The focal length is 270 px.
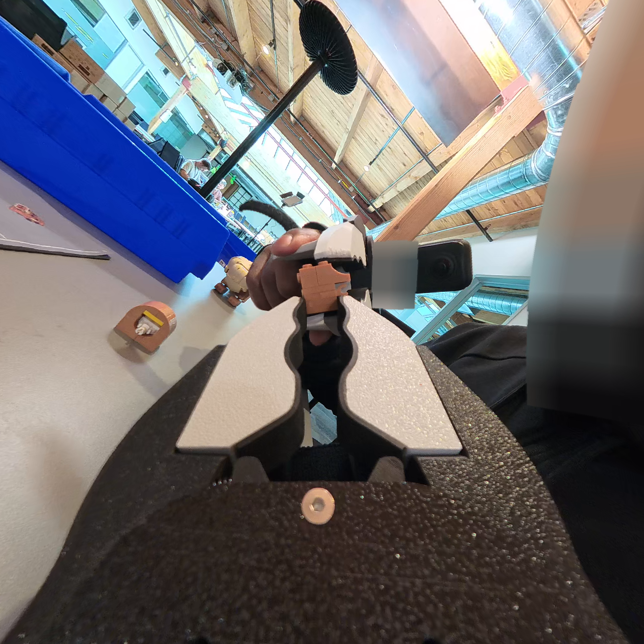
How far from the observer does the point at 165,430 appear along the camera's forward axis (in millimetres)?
66

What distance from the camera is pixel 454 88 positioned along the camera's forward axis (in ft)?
6.484

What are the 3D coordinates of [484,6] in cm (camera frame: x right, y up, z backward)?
(84.3, 164.2, -140.5)

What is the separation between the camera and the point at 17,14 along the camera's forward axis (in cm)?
179.4

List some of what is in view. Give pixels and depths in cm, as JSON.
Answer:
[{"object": "brown arch-shaped brick model", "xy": [146, 325], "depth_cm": 20.9}]

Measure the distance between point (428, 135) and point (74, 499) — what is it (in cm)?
438.2

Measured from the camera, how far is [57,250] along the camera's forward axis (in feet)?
0.717

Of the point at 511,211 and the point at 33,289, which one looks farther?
the point at 511,211

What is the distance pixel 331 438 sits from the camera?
221.3 centimetres

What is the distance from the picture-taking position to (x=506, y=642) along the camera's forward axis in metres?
0.036

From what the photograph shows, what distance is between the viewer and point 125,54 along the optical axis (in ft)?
16.045

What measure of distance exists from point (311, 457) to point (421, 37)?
2.800 m

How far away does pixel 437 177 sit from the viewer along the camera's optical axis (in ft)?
6.145

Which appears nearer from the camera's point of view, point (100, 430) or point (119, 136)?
point (100, 430)

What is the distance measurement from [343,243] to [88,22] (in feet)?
24.228

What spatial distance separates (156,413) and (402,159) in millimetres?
5022

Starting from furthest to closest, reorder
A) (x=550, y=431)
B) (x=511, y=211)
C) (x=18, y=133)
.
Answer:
(x=511, y=211) > (x=18, y=133) > (x=550, y=431)

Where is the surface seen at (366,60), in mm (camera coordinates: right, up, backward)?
(523, 3056, -3158)
